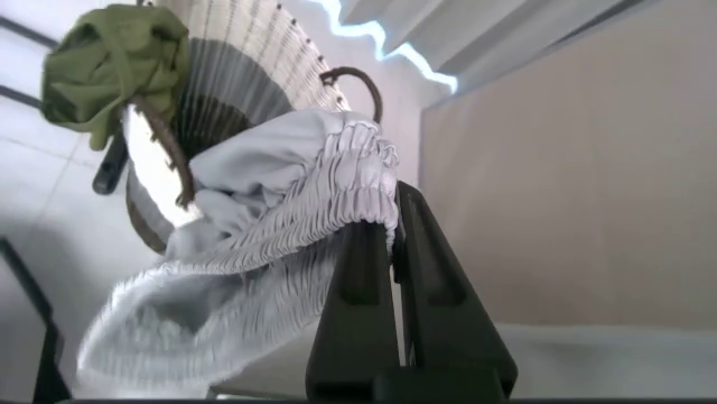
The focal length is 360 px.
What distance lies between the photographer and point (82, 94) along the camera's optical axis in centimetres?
41.5

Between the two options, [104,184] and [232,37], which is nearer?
[232,37]

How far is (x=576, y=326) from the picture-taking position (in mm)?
792

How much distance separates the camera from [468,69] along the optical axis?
1.44 metres

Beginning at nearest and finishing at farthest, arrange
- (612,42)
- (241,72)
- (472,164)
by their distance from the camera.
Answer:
(241,72) → (612,42) → (472,164)

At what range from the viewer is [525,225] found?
3.144 feet

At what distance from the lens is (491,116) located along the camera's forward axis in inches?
45.71

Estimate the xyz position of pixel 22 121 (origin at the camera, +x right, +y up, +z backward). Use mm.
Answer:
(-681, 166, -738)

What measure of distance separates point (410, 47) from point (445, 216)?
2.205ft

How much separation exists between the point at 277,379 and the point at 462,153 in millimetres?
867

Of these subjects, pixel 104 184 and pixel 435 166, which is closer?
pixel 104 184

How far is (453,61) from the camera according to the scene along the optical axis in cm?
140.2

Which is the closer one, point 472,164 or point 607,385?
point 607,385

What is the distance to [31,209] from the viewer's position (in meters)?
0.72

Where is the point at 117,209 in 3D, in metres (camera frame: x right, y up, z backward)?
(-0.522, -0.015, -0.793)

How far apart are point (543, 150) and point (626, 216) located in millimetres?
273

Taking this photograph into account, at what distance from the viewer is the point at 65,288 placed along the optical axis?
28.44 inches

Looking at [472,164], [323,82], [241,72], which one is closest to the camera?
[323,82]

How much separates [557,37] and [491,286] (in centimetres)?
88.3

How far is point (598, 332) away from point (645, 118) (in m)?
0.49

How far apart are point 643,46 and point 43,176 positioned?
1378 mm

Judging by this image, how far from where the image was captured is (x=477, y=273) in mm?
1025

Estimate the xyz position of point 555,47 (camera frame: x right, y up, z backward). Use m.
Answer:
(0.596, 0.461, -1.073)
